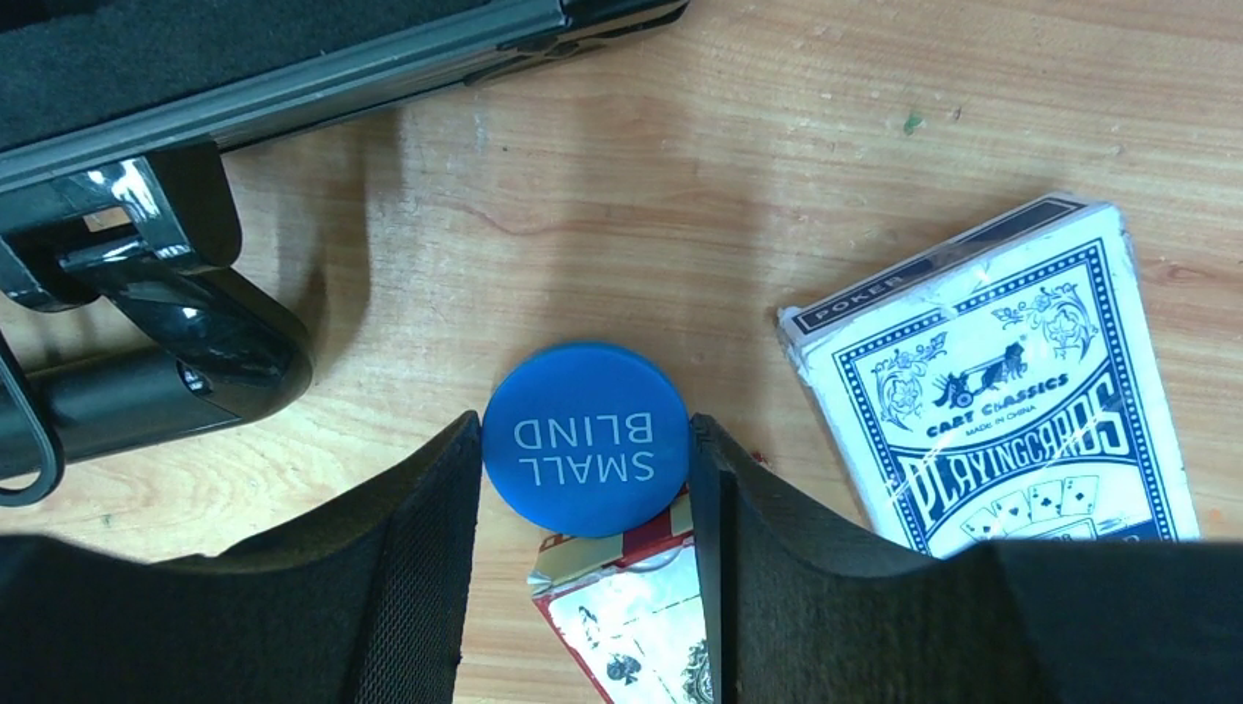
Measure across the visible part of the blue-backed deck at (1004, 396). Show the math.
Physical span ~ 6.6 cm
Edge pixels: (835, 438), (1155, 359)
Span in the image = sqrt((1155 - 835)**2 + (438 - 359)**2) = 330 px
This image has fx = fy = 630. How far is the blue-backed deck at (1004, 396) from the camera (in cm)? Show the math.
Distance = focal length * physical span / span in the image = 630 * 6.6 / 330 = 12.6 cm
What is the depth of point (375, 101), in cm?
11.4
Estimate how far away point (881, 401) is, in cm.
13.4
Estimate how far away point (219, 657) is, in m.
0.05
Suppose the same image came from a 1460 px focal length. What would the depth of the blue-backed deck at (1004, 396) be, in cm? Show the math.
Distance = focal length * physical span / span in the image = 1460 * 6.6 / 330 = 29.2 cm
